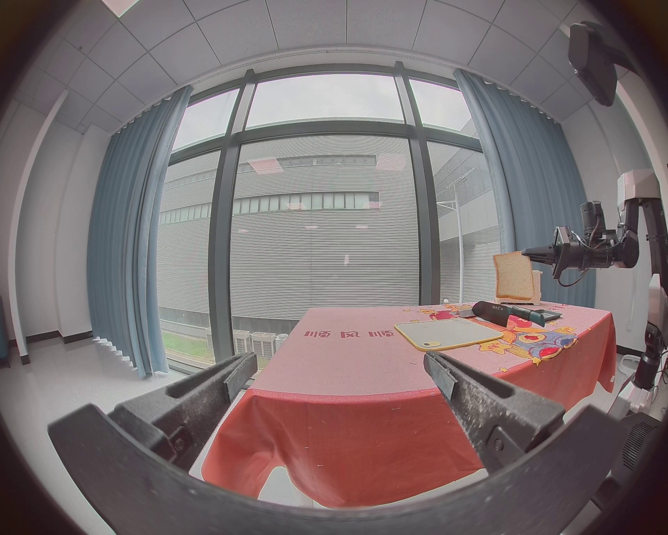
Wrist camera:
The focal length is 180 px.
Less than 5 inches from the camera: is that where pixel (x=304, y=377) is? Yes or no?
no
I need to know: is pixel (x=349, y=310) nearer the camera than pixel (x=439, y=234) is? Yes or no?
yes
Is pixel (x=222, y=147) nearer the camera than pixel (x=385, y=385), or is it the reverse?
pixel (x=385, y=385)
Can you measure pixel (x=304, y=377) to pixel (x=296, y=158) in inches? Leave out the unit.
55.1
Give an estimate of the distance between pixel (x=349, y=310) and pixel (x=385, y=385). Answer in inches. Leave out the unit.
19.8
